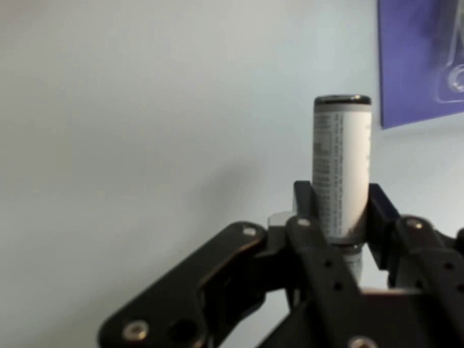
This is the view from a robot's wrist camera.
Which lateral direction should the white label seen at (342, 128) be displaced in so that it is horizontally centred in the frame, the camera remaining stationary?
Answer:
left
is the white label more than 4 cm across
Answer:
Nope
